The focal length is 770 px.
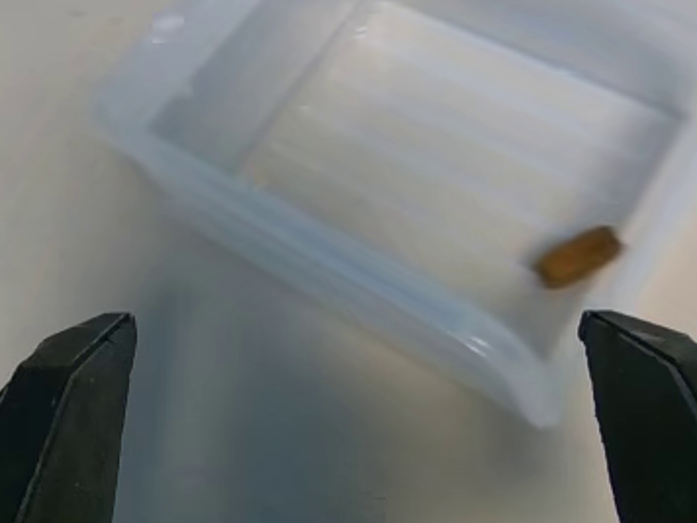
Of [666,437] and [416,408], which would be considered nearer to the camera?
[666,437]

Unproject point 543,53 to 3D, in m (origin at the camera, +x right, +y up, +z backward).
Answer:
(0.051, 0.054, -0.208)

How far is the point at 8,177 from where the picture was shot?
20.8 centimetres

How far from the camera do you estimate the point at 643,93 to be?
0.199 m

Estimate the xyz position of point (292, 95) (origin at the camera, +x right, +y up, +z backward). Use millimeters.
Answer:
(-15, 45, -209)

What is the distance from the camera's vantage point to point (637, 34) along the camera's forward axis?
0.651ft

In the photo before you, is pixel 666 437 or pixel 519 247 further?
pixel 519 247

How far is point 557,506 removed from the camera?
0.157 m

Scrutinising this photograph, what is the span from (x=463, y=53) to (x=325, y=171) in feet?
0.168

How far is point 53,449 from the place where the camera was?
0.084 meters

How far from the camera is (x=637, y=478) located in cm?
10.7

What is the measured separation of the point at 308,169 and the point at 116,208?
0.169 ft

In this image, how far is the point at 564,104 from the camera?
0.201 meters

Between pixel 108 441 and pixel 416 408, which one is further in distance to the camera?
pixel 416 408

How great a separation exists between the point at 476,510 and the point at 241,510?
1.93 inches

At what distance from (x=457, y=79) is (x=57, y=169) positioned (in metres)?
0.110

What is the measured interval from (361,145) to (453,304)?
0.166 feet

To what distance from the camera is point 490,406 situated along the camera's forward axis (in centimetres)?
16.8

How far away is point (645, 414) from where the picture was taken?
0.350 feet

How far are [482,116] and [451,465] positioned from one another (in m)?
0.090

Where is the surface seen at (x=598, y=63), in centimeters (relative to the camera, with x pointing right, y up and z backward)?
(6.3, 5.0, -20.2)
